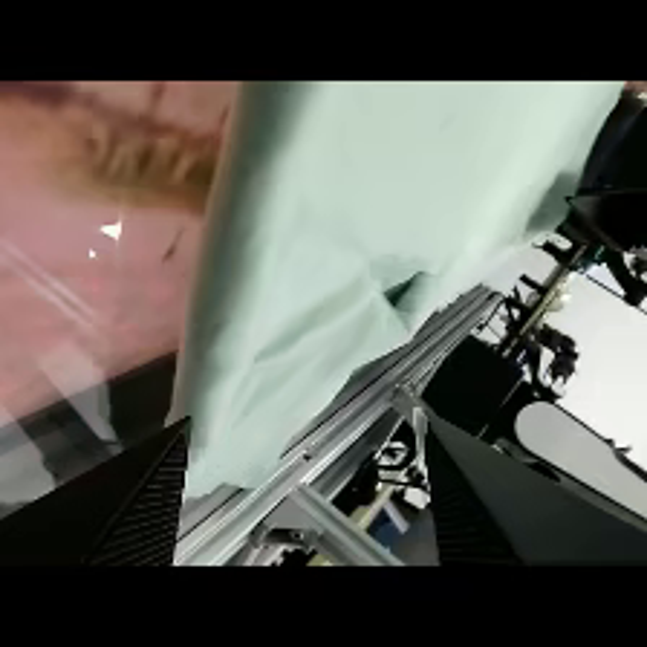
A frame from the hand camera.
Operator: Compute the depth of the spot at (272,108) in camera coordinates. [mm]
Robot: 154 mm.
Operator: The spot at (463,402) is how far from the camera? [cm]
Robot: 69.5 cm.
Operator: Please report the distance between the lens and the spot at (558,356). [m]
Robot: 2.908 m.
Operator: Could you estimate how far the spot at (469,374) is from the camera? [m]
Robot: 0.697 m.
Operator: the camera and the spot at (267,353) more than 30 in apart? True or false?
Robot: False.
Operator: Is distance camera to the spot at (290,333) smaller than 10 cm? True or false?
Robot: False.
